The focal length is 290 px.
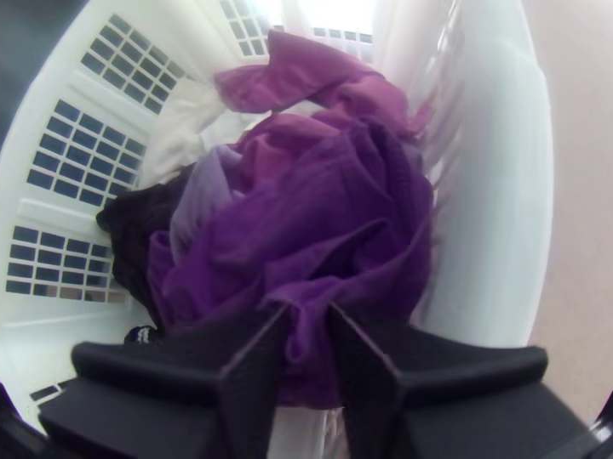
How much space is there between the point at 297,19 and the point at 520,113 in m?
0.33

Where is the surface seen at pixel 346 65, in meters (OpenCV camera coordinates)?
(0.049, -0.200, 0.317)

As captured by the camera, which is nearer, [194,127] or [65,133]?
[65,133]

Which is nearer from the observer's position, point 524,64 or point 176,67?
point 524,64

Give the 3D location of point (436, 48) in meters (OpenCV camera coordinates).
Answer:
(0.116, -0.164, 0.209)

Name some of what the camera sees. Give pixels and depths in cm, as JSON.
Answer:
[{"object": "basket", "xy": [489, 212], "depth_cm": 7.1}]

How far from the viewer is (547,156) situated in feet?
0.21

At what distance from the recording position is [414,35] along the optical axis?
0.25 m

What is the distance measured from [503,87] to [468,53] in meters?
0.04

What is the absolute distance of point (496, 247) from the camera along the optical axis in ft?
0.22

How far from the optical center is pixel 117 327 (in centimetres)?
33.0

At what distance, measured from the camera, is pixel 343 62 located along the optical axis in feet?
1.04

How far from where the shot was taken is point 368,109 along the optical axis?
21.1 cm

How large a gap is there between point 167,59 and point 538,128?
415mm

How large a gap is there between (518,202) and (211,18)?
415 mm

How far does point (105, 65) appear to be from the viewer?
24.3 centimetres

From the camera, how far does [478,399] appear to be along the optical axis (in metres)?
0.04
